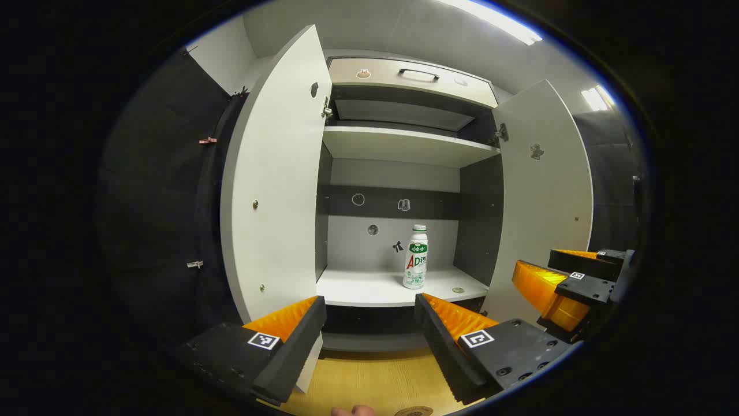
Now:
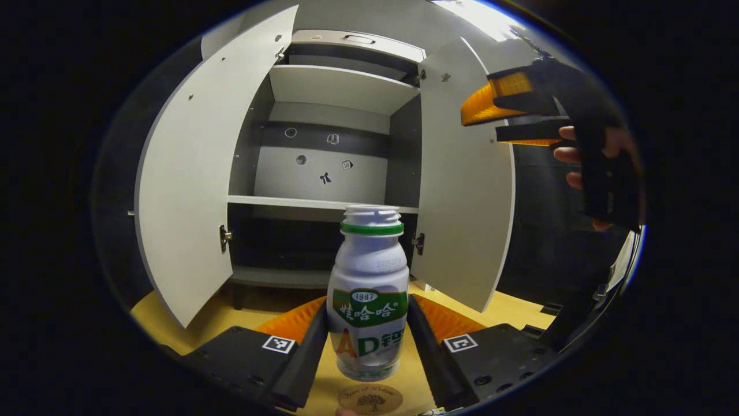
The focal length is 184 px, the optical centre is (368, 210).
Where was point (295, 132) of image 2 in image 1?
[363, 199]
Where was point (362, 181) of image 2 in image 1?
[434, 246]
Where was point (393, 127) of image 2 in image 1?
[464, 183]
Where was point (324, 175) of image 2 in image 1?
[397, 244]
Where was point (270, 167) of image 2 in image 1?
[341, 238]
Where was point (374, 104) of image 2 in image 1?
[443, 161]
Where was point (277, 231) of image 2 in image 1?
hidden
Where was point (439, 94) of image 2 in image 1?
[523, 174]
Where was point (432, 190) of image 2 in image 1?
[503, 282]
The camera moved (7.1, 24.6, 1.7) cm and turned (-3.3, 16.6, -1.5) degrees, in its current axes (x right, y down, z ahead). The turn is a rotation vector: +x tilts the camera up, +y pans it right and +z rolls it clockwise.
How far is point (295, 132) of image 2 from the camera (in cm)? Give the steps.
Match in image 1: (363, 199)
Lens distortion: too large to triangulate
Estimated depth ≈ 60.2 cm
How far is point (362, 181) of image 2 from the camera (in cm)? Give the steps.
Match in image 1: (434, 246)
Lens distortion: too large to triangulate
Estimated depth ≈ 69.6 cm
